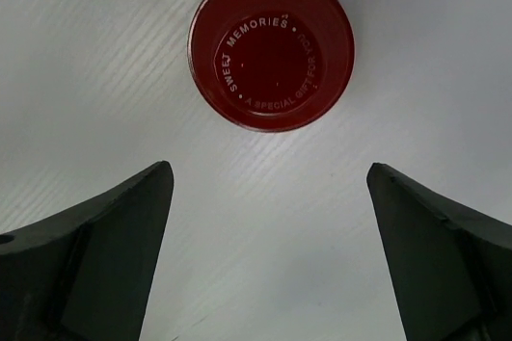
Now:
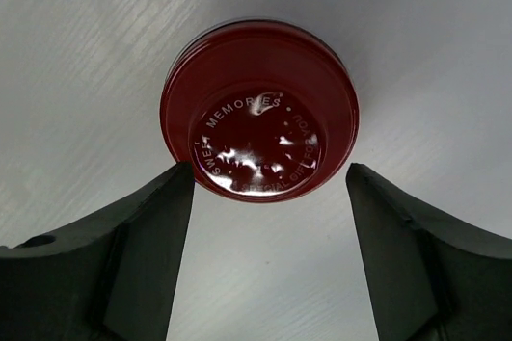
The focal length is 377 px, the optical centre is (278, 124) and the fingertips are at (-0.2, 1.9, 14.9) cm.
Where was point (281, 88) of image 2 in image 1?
[290, 11]
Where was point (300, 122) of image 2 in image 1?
[303, 41]
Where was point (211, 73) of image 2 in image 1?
[232, 2]
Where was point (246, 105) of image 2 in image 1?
[259, 25]
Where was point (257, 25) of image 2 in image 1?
out of view
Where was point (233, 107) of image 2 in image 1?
[249, 27]
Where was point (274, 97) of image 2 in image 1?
[282, 18]
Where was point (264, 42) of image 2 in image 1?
out of view
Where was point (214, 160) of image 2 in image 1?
[232, 77]
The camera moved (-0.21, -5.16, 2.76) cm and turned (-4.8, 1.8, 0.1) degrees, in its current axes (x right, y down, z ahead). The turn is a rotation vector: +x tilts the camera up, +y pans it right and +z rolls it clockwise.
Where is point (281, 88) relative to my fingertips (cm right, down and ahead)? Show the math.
In image 1: (290, 11)
Lens distortion: small
Corrected for the turn = (290, 11) rotated by (4.8, -1.8, -0.1) degrees = (278, -24)
Parallax in y = -24 − 88 = -112 px
Pixels from centre = -24 − 124 = -148 px
Depth = (focal length × move down − pixels from centre × move ahead) ÷ parallax = (377 × (-5.16) − (-148) × 2.76) ÷ (-112) = (-1945.32 − (-408.48)) ÷ (-112) = -1536.84 ÷ (-112) = 13.7 cm
Right of the camera = (x − centre x) × depth ÷ focal length = (281 − 278) × 13.7 ÷ 377 = 0.1 cm
Down from the camera = (y − centre y) × depth ÷ focal length = (88 − 124) × 13.7 ÷ 377 = -1.3 cm
Offset = (right, down, depth) − fingertips = (0.1, -1.3, 13.7) − (-0.2, 1.9, 14.9) = (0.3, -3.2, -1.2) cm
Between the fingers? no
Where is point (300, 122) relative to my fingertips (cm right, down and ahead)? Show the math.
In image 1: (303, 41)
Lens distortion: small
Corrected for the turn = (303, 41) rotated by (4.8, -1.8, -0.1) degrees = (291, 7)
Parallax in y = 7 − 122 = -115 px
Pixels from centre = 7 − 124 = -117 px
Depth = (focal length × move down − pixels from centre × move ahead) ÷ parallax = (377 × (-5.16) − (-117) × 2.76) ÷ (-115) = (-1945.32 − (-322.92)) ÷ (-115) = -1622.4 ÷ (-115) = 14.1 cm
Right of the camera = (x − centre x) × depth ÷ focal length = (300 − 278) × 14.1 ÷ 377 = 0.8 cm
Down from the camera = (y − centre y) × depth ÷ focal length = (122 − 124) × 14.1 ÷ 377 = -0.1 cm
Offset = (right, down, depth) − fingertips = (0.8, -0.1, 14.1) − (-0.2, 1.9, 14.9) = (1.0, -2.0, -0.8) cm
Between the fingers? no
